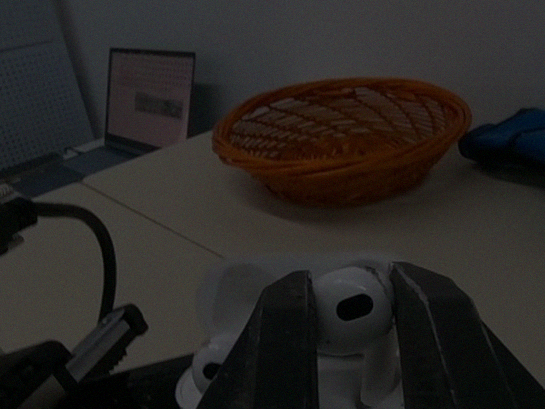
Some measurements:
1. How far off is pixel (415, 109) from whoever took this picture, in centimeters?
63.0 cm.
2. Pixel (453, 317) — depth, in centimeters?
7.2 cm.
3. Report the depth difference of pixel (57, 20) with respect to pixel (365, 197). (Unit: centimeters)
75.3 cm.
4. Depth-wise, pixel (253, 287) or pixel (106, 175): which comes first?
Pixel (253, 287).
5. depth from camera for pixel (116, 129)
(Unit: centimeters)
104.5 cm.
